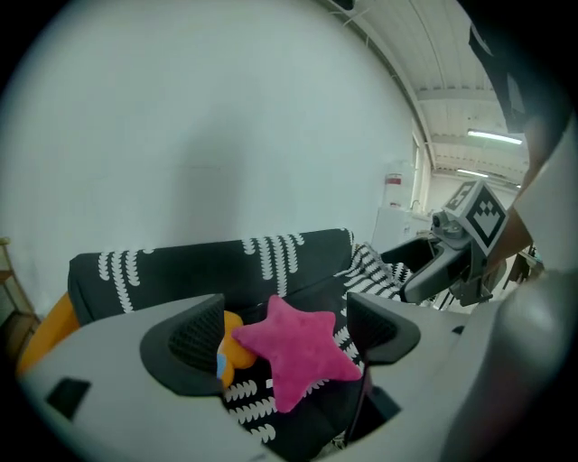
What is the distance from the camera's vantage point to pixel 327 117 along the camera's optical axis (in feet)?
2.24

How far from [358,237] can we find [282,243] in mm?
861

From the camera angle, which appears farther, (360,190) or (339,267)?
(360,190)

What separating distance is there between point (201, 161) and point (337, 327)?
84.3 centimetres

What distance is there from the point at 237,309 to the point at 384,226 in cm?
148.2

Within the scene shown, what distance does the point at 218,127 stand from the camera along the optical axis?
43.2 centimetres

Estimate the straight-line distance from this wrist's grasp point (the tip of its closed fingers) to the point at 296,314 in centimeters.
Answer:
35.3

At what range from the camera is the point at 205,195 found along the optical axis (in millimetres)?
481

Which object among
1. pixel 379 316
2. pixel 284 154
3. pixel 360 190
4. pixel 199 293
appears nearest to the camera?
pixel 379 316

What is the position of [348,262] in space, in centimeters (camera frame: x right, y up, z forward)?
(42.5, -23.8, 91.0)

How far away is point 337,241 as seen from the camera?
2.829 feet

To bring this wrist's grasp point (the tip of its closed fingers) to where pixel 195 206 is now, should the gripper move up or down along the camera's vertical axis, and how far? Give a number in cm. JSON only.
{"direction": "up", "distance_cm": 14.1}

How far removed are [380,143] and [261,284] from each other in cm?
158.3

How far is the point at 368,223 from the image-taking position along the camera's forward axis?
1233 mm

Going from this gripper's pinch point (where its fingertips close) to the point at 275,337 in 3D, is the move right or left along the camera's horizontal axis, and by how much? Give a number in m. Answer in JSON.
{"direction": "left", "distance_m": 0.043}

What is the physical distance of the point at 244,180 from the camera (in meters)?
0.55

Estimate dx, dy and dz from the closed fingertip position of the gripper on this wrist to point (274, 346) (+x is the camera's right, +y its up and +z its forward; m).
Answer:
(-0.045, -0.259, 0.184)

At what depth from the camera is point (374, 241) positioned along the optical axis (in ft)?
4.50

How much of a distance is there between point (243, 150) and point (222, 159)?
0.10m

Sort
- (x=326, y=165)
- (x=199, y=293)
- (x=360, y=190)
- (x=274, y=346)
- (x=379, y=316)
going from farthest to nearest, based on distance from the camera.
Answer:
(x=360, y=190) > (x=326, y=165) > (x=199, y=293) > (x=274, y=346) > (x=379, y=316)

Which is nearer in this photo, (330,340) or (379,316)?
(379,316)

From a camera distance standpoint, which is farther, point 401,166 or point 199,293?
point 401,166

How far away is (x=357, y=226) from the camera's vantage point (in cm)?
111.8

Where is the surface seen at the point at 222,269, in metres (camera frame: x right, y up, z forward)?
(-0.262, -0.164, 0.506)

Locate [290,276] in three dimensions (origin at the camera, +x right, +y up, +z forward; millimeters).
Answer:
(11, -239, 659)

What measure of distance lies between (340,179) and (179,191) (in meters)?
0.91

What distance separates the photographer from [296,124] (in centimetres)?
60.2
